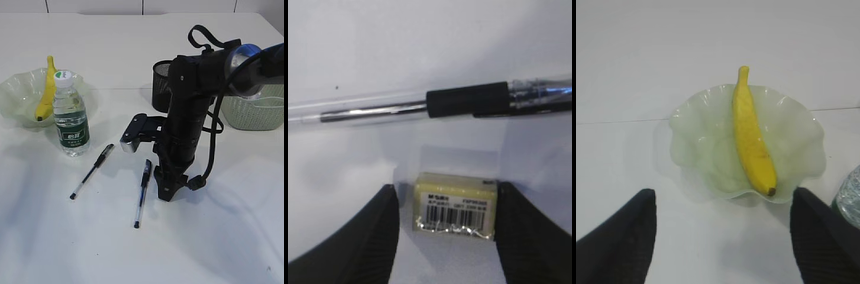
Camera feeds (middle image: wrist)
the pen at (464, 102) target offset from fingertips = 0.7 cm right, 4.1 cm up, 0.4 cm back
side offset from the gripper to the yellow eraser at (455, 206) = 0.4 cm right
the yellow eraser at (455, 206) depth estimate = 10.7 cm
